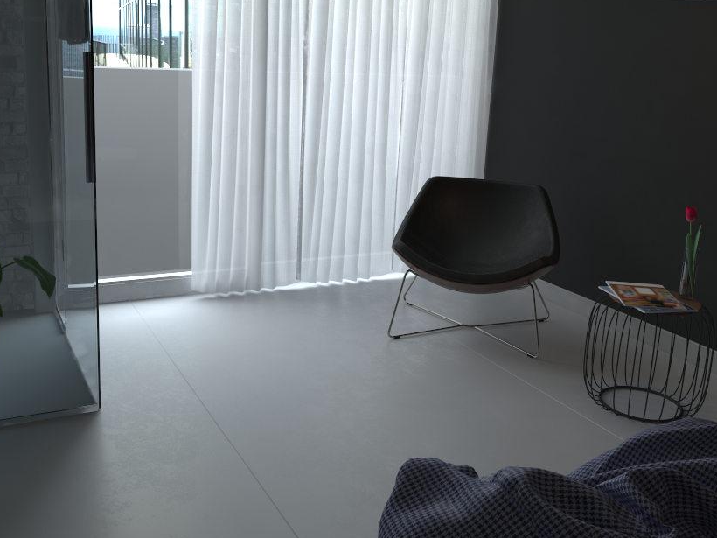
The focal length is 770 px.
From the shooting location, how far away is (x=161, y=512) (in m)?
2.23

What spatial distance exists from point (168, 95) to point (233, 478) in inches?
85.1

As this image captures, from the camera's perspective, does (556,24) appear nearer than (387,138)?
Yes

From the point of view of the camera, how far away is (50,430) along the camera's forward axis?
104 inches

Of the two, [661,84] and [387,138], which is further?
[387,138]

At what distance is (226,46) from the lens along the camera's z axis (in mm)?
3838

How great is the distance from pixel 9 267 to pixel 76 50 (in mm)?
750

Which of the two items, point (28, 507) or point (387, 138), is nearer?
point (28, 507)

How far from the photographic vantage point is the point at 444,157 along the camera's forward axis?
4618 millimetres

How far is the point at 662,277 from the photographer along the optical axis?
367cm

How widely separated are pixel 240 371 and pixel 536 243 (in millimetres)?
1577

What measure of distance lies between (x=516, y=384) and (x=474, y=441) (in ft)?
1.84

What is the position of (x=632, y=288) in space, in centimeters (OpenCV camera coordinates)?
(107, 7, 307)

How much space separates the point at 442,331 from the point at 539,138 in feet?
4.26

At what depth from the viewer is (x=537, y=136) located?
4.31 meters

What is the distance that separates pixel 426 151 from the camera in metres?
4.52

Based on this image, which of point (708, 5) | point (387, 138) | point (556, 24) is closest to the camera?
point (708, 5)

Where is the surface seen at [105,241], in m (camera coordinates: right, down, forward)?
(-1.29, -0.14, 3.90)

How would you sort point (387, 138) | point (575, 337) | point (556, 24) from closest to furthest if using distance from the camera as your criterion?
point (575, 337), point (556, 24), point (387, 138)

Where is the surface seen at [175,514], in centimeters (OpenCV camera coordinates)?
(-52, 70, 222)

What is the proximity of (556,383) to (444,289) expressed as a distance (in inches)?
51.0

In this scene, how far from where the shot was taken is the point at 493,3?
14.7ft

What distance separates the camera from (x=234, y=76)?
383 cm
